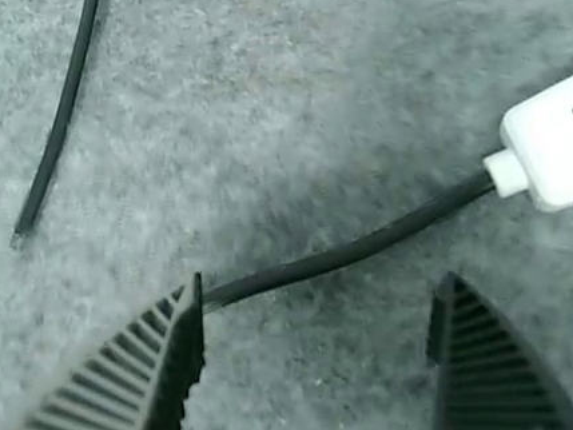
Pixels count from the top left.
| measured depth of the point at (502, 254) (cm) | 15.5 |
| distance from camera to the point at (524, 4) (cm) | 15.7 |
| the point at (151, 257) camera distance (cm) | 16.3 |
